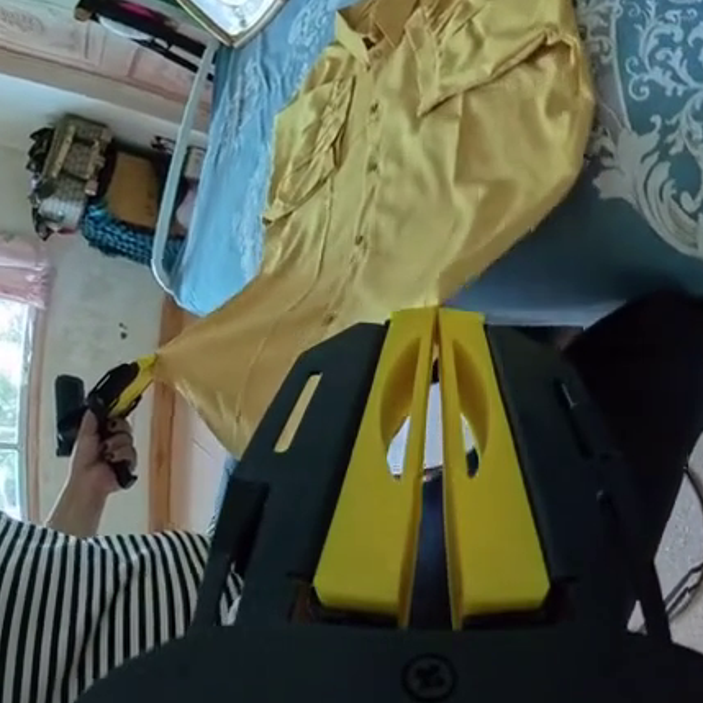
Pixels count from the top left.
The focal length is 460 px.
depth reading for the yellow short-sleeve shirt at (426, 99): 26 in
